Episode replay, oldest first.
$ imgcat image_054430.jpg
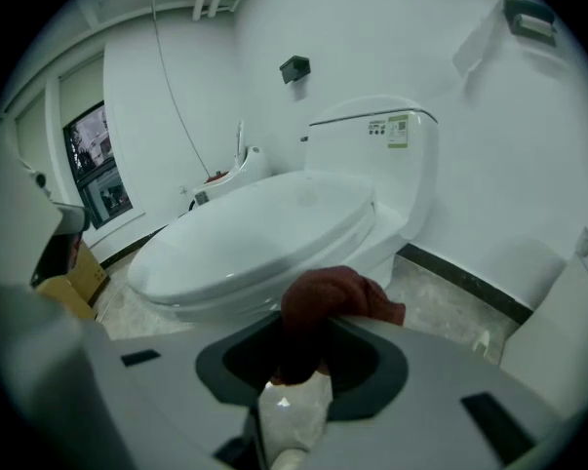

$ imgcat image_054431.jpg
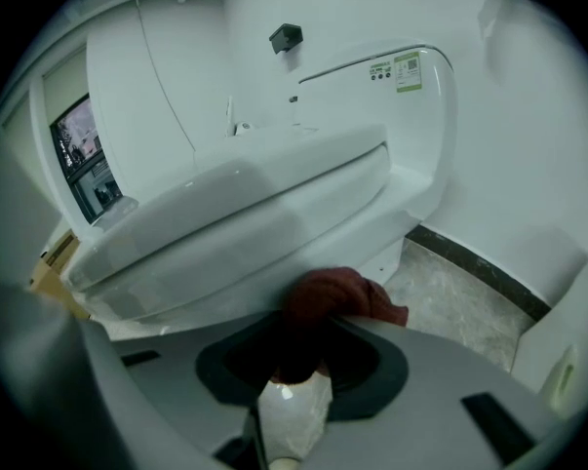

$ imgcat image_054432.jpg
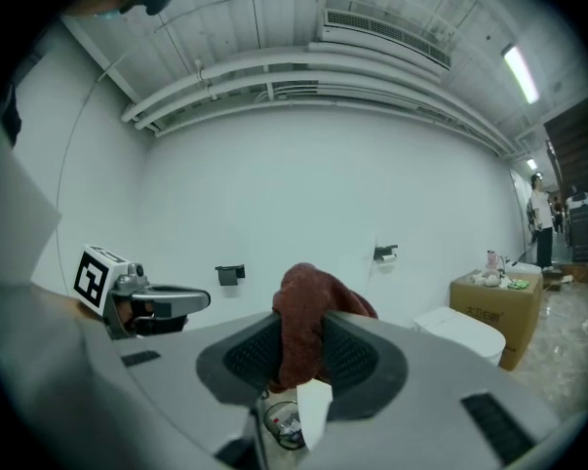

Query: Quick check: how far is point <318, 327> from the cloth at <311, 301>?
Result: 0.019 meters
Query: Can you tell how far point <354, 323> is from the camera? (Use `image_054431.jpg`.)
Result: 0.071 meters
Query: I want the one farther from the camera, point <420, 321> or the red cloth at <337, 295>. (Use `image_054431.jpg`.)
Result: point <420, 321>
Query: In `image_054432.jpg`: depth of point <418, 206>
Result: 1.052 meters
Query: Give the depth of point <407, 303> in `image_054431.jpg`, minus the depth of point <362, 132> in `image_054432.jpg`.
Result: -0.759 meters
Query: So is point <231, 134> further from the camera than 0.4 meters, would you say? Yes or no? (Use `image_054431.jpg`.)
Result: yes
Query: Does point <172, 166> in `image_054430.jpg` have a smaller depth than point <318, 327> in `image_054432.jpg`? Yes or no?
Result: no
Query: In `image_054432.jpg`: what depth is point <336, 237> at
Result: 1.033 meters
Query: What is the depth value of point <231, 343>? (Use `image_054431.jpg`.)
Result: 0.053 meters
